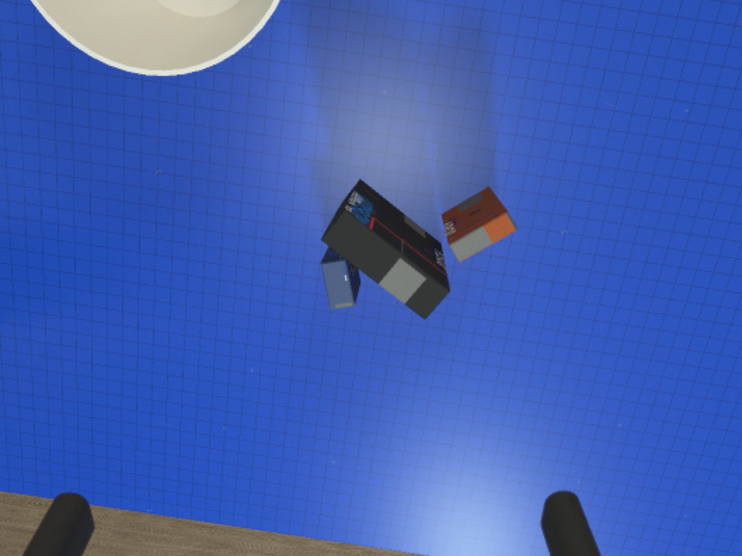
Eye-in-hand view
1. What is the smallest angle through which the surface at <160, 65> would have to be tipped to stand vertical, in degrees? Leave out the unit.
25
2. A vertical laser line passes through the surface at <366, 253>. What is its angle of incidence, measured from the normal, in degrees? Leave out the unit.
0
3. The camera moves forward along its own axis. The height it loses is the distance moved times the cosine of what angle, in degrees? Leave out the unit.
17
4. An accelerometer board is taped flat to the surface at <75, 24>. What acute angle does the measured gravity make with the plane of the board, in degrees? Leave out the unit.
23
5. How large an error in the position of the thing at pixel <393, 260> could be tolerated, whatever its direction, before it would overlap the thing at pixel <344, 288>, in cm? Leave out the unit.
1.6
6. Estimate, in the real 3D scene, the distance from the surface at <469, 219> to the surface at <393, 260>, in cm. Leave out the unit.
7.1
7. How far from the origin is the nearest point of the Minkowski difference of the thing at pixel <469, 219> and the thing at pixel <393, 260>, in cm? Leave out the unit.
1.2
